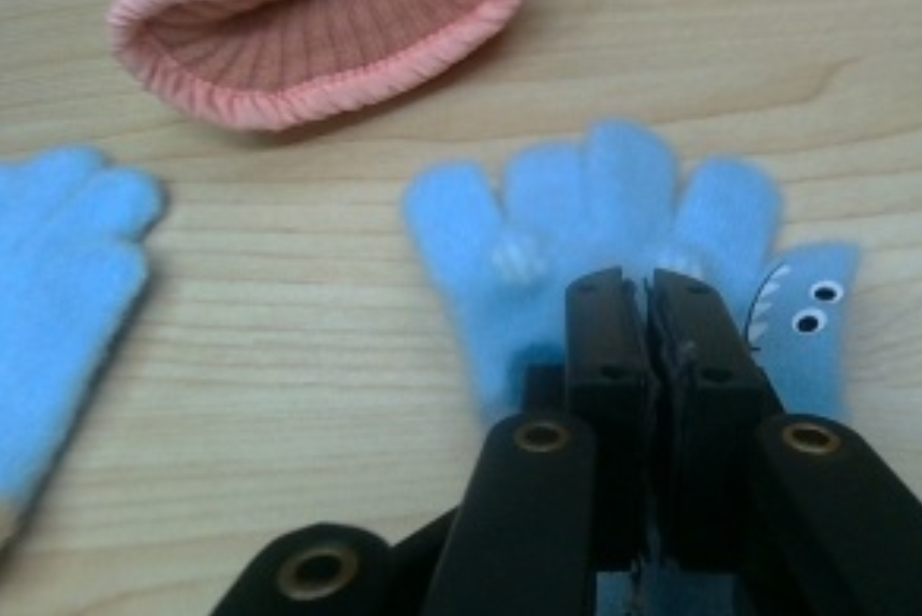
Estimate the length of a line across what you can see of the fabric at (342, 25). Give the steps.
Actual size ≈ 8.6 cm
Endpoints: (112, 25), (503, 25)
Size in pixels = 503 − 112 = 391 px
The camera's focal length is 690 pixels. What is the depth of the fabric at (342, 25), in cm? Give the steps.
Distance from the camera = focal length × actual size / size in pixels = 690 × 8.6 / 391 = 15.2 cm
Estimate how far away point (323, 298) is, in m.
0.153
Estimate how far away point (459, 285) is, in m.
0.125
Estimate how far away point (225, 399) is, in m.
0.144
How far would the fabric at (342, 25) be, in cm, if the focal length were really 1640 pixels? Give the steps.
Distance from the camera = focal length × actual size / size in pixels = 1640 × 8.6 / 391 = 36.1 cm
